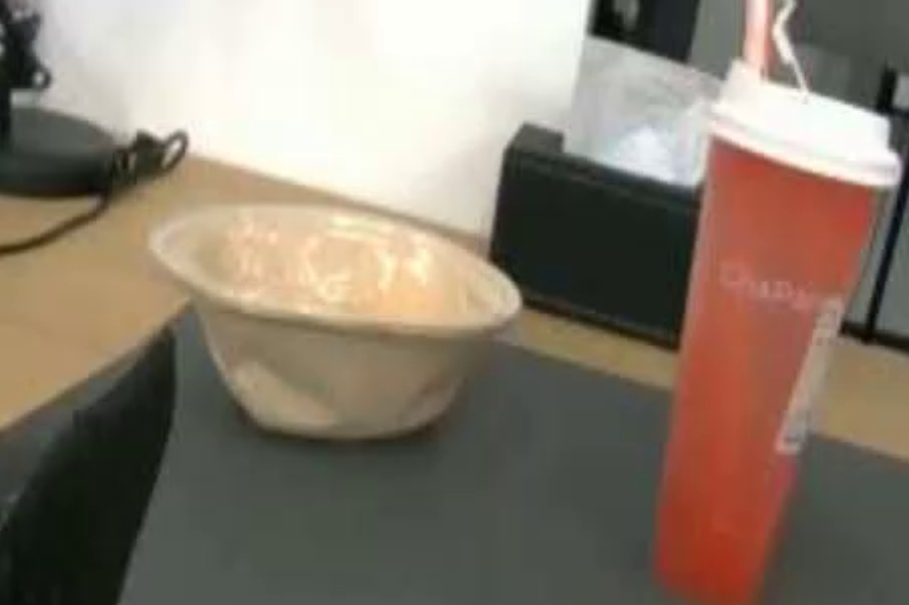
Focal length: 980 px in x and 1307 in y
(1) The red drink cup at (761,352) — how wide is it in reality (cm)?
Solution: 6.8 cm
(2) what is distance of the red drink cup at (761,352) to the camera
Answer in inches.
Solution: 17.4 in
